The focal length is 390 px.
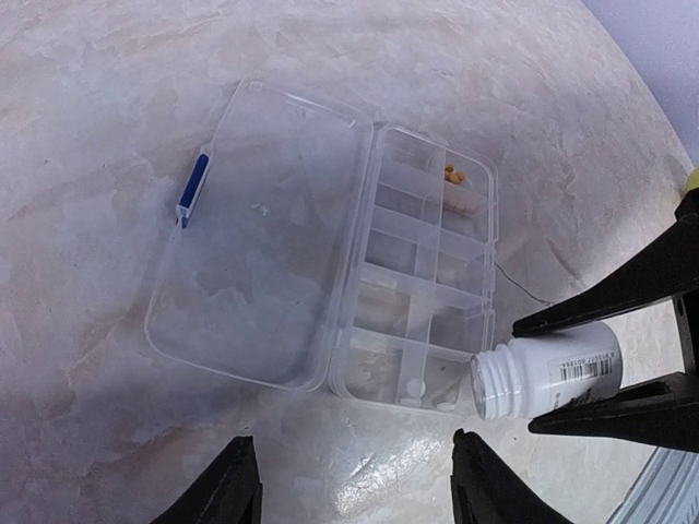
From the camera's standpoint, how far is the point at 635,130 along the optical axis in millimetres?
324

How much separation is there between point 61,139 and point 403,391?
0.19m

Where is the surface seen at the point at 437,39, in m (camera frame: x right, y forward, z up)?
(0.062, 0.240, 0.159)

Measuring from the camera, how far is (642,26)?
42.0 centimetres

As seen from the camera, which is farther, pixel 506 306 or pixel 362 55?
pixel 362 55

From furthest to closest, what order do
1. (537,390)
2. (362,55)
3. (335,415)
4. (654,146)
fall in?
(654,146)
(362,55)
(335,415)
(537,390)

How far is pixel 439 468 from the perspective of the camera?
0.15 m

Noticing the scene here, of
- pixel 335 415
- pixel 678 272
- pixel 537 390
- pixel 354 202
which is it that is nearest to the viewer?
pixel 678 272

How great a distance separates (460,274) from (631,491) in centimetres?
20.7

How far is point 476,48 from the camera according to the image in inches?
10.00

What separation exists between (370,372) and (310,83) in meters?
0.15

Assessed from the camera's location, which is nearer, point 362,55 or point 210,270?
point 210,270

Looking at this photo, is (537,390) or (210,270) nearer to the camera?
(537,390)

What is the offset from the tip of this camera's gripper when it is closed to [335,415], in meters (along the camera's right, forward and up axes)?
(-0.007, 0.049, -0.009)

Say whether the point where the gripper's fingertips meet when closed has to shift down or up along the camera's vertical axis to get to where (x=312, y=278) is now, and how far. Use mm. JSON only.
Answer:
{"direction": "up", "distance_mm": 44}

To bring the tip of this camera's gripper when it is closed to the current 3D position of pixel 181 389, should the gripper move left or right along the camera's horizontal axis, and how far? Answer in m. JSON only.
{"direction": "left", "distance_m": 0.063}

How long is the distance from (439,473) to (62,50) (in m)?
0.29

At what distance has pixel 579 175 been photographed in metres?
0.25

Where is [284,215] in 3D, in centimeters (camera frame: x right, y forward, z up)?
(-2.8, 16.2, 2.0)

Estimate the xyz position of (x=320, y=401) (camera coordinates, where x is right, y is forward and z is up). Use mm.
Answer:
(-12, 143, -54)

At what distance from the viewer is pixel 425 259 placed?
0.585 feet

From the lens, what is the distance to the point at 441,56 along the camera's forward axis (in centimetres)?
23.4

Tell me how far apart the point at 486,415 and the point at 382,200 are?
10.6 cm

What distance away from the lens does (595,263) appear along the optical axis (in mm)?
224

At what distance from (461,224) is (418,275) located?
40 mm

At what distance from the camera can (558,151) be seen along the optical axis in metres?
0.25

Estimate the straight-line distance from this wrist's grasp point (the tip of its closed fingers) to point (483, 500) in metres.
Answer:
0.04
